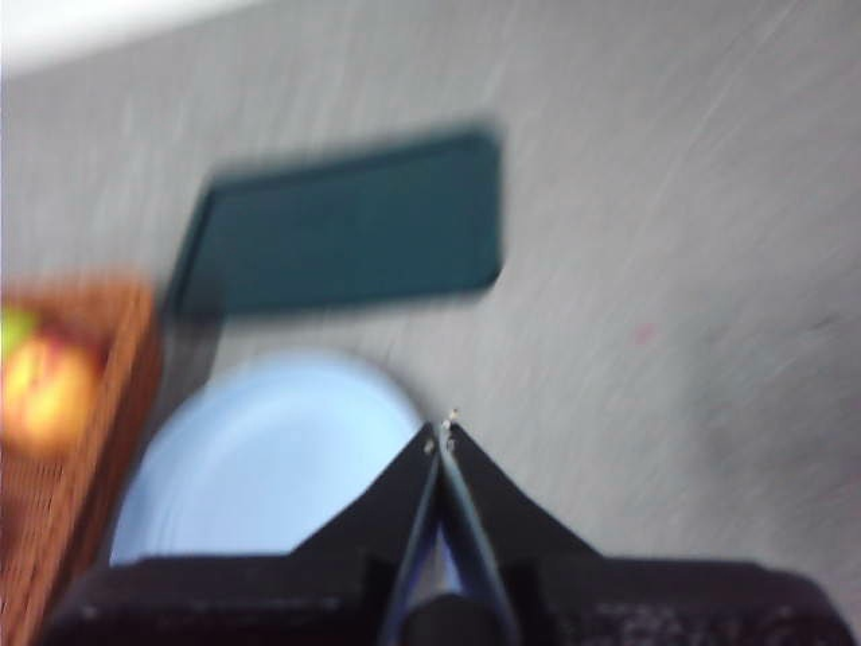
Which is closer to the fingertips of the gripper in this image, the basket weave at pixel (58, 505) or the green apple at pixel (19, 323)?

The basket weave.

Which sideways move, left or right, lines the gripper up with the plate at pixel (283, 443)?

Left.

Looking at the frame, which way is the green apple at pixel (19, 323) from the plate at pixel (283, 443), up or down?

Up.

